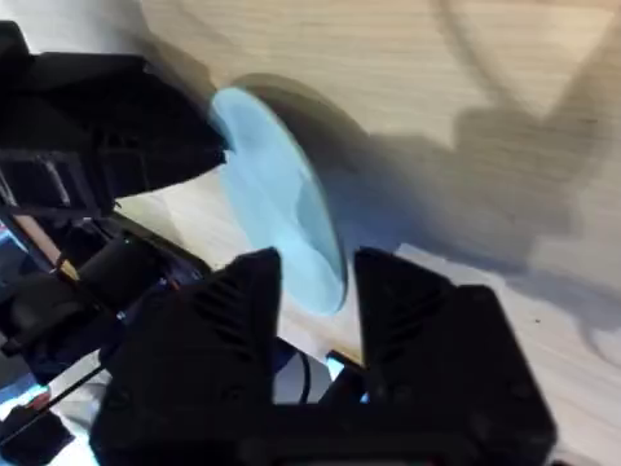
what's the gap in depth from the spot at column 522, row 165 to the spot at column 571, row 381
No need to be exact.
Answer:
6 centimetres
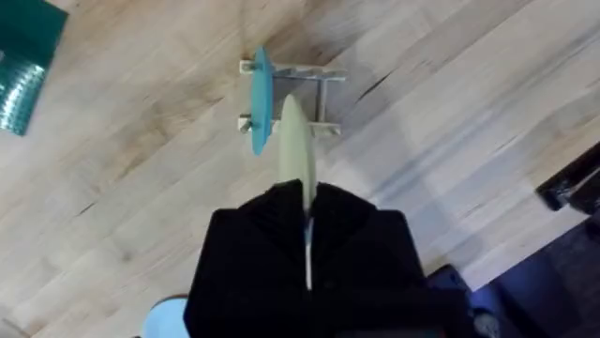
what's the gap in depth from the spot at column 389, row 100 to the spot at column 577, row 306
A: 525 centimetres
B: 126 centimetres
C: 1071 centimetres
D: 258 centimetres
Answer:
B
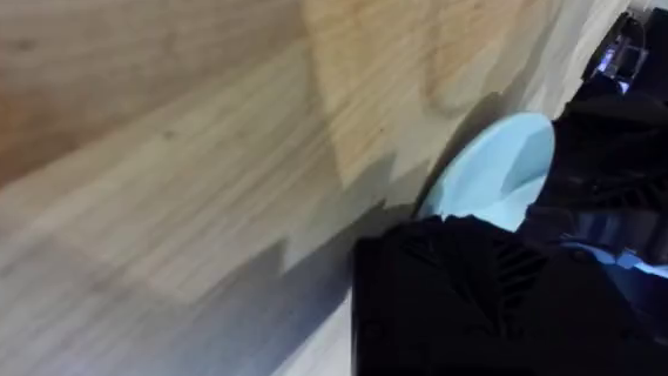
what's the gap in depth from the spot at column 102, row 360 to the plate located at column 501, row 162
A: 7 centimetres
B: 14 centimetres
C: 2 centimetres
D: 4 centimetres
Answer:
B
